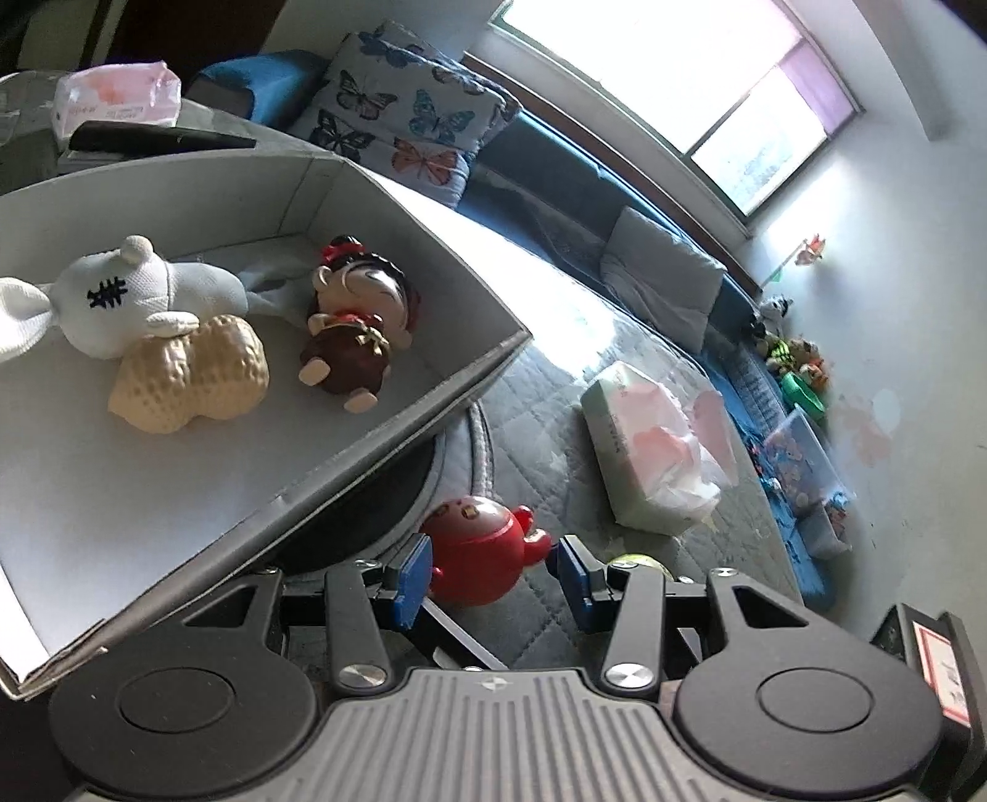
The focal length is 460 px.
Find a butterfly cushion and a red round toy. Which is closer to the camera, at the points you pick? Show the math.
Butterfly cushion: pixel (388, 110), depth: about 116.5 cm
Red round toy: pixel (481, 544), depth: about 17.5 cm
Comparison: 17.5 < 116.5
Closer to the camera: red round toy
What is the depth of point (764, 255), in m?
2.390
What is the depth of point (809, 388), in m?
1.881
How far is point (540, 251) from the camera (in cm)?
158.1
